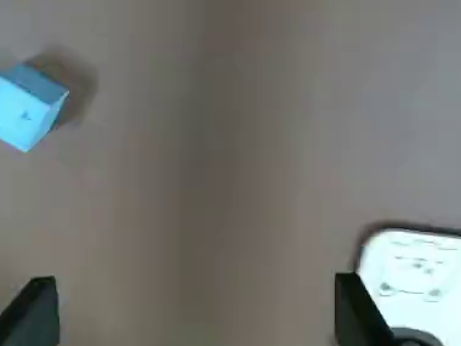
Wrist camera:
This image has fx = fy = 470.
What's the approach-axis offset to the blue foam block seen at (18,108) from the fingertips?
12.0 inches
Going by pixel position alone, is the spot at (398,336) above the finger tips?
no
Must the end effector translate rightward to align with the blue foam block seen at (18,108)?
no
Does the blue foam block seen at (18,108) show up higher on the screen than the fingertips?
yes
